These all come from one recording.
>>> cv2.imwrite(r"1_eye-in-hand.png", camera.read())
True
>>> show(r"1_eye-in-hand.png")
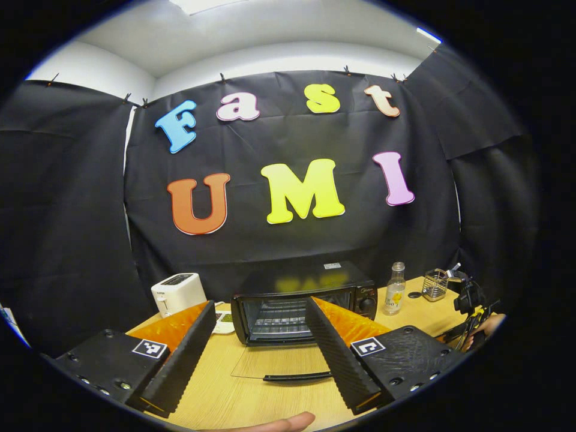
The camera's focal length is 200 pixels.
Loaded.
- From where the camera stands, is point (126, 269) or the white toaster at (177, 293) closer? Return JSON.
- {"value": "white toaster at (177, 293)"}
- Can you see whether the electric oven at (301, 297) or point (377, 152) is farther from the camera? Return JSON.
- {"value": "point (377, 152)"}
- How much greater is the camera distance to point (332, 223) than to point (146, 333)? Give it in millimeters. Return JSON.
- {"value_mm": 748}
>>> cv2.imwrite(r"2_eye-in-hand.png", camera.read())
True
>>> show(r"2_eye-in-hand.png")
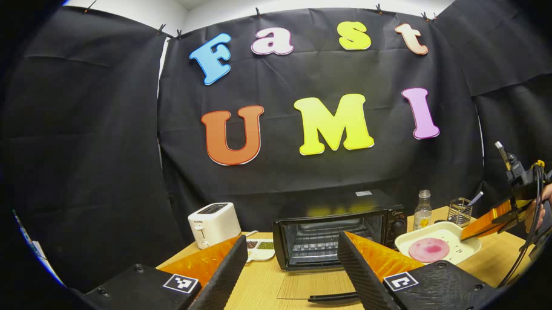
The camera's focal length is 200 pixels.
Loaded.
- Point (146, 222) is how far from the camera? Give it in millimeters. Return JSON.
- {"value_mm": 718}
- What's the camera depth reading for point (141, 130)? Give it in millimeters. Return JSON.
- {"value_mm": 778}
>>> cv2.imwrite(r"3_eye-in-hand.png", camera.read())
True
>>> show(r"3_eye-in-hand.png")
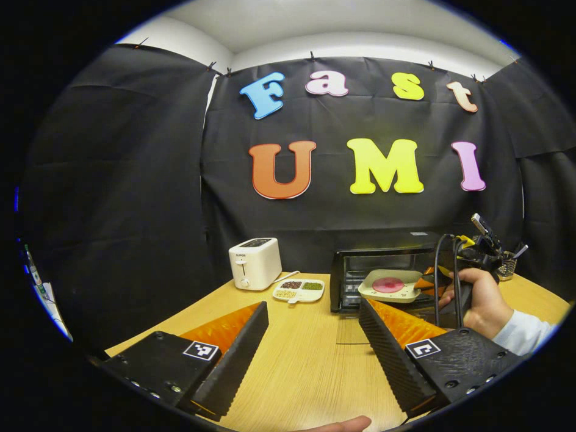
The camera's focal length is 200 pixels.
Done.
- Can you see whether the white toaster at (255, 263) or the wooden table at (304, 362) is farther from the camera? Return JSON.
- {"value": "white toaster"}
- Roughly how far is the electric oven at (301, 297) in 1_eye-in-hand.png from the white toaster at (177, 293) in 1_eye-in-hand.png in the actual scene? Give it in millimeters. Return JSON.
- {"value_mm": 412}
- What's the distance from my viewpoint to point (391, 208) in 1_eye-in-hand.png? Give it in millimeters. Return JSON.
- {"value_mm": 788}
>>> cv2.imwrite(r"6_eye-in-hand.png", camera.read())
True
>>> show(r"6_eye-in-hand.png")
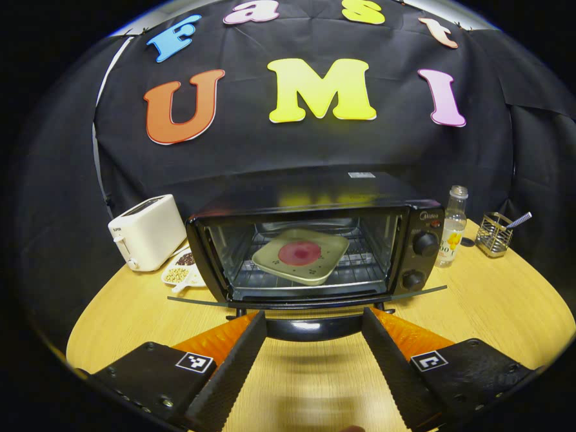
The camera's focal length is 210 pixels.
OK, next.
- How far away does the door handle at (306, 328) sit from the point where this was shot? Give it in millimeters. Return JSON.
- {"value_mm": 132}
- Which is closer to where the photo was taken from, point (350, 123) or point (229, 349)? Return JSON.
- {"value": "point (229, 349)"}
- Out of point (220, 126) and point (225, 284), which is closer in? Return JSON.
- {"value": "point (225, 284)"}
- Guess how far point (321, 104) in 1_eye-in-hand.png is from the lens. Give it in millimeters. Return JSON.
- {"value_mm": 860}
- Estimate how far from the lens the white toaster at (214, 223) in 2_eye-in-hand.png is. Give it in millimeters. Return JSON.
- {"value_mm": 601}
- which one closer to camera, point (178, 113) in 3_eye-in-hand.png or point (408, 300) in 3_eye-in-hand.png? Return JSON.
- {"value": "point (408, 300) in 3_eye-in-hand.png"}
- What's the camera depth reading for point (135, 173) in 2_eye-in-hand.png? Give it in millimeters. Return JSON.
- {"value_mm": 722}
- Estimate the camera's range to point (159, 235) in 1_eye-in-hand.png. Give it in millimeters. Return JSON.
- {"value_mm": 767}
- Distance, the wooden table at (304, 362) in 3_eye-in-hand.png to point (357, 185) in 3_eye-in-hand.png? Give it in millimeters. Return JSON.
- {"value_mm": 767}
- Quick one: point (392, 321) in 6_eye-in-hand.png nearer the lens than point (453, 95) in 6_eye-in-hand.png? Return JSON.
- {"value": true}
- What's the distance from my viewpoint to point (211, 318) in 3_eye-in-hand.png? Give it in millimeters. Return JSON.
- {"value_mm": 432}
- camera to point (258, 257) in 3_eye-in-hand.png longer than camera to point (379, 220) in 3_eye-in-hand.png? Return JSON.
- {"value": false}
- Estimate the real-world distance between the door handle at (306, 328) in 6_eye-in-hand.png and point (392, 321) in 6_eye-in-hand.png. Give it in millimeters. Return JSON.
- {"value_mm": 64}
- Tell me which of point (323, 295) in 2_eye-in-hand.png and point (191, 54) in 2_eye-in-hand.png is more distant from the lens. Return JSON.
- {"value": "point (191, 54) in 2_eye-in-hand.png"}
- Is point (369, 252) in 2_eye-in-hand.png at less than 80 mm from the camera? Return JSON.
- {"value": false}
